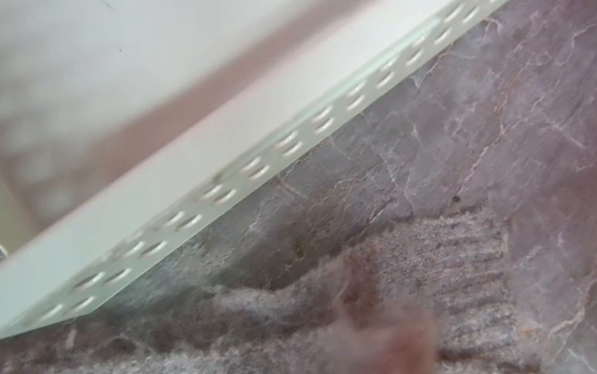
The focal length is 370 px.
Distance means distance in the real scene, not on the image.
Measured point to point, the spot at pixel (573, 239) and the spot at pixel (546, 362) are 2 inches apart.
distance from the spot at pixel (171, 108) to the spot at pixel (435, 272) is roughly 5 inches
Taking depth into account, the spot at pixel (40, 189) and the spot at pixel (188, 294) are 3 inches apart.
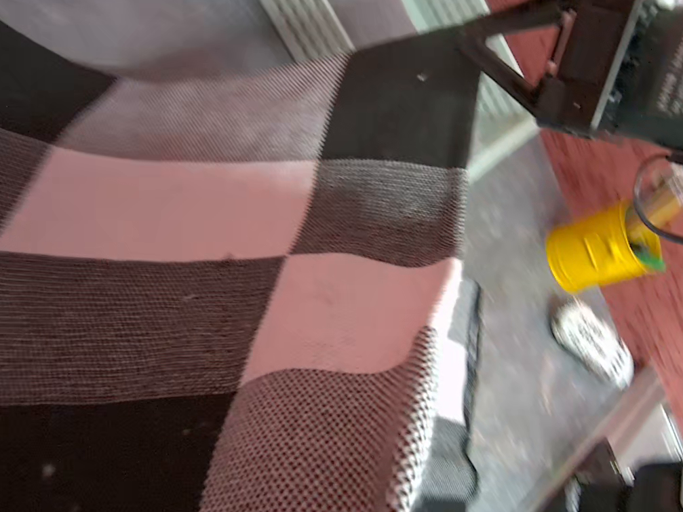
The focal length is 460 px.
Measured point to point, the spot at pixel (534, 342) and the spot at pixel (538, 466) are 6 inches apart.
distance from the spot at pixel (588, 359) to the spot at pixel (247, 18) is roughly 22 inches
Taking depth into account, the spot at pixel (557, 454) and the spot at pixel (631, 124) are 18 inches apart.
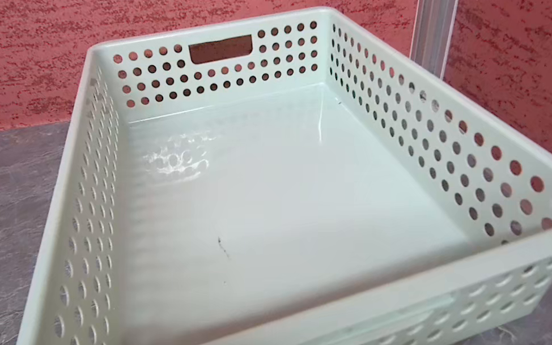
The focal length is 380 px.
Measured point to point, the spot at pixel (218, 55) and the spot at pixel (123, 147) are 6 inches apart.
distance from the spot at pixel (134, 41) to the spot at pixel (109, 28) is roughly 2 inches
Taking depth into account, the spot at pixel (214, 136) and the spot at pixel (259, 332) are 11 inches apart.
